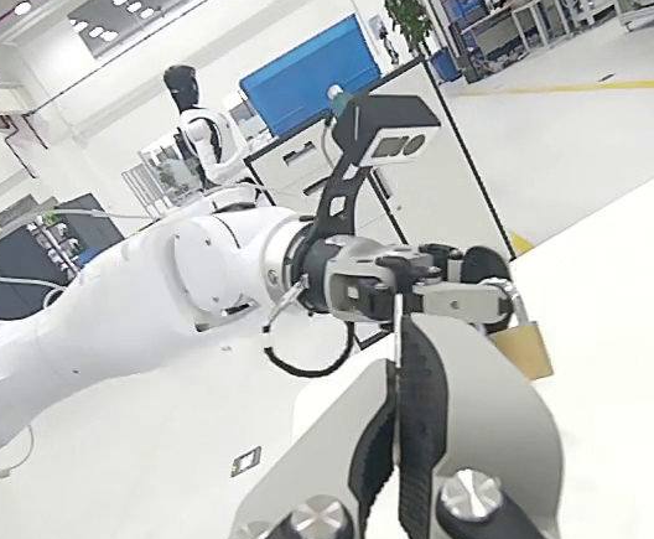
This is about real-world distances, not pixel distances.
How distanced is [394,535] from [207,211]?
29.7 centimetres

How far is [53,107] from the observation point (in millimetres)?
6054

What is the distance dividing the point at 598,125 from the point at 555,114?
0.68 meters

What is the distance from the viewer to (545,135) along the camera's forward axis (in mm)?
3792

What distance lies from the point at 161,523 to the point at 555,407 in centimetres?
216.3

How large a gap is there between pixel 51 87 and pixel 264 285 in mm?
6526

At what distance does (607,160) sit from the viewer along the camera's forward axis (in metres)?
2.93

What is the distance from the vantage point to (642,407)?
0.36 metres

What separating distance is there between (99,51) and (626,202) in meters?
6.43

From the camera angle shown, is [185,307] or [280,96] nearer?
[185,307]

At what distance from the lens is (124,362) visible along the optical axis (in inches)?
20.76

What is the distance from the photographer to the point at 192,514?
215.5 centimetres

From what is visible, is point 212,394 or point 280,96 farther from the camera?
point 212,394

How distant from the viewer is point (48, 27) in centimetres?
616.1

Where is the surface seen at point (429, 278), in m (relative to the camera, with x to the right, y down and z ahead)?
(0.068, 0.006, 0.368)

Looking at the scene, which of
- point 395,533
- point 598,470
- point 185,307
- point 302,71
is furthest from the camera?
point 302,71

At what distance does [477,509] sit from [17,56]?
708.0 centimetres

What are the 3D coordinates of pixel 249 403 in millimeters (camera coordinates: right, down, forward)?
(-329, 629, 2765)

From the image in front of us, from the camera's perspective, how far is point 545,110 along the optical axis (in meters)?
4.24

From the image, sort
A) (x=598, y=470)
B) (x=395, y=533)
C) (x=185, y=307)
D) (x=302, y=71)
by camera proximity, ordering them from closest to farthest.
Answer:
(x=598, y=470) → (x=395, y=533) → (x=185, y=307) → (x=302, y=71)

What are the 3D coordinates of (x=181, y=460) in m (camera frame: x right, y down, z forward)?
(-0.633, 0.863, 2.645)

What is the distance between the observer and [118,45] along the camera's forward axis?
6.21 metres

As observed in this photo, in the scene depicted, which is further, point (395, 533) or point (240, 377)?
point (240, 377)
